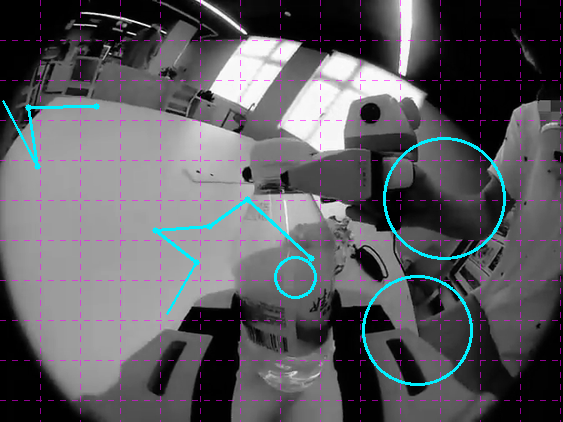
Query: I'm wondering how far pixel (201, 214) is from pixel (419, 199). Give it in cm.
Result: 29
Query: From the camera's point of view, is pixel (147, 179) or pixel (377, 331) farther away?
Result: pixel (147, 179)
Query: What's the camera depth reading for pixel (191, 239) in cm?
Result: 20
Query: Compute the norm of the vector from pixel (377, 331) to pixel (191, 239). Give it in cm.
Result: 21
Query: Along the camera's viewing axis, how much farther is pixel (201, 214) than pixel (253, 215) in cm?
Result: 16
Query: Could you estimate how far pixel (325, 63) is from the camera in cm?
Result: 239
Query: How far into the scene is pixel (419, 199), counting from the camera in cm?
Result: 16
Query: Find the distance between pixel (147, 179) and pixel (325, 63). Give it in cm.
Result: 337
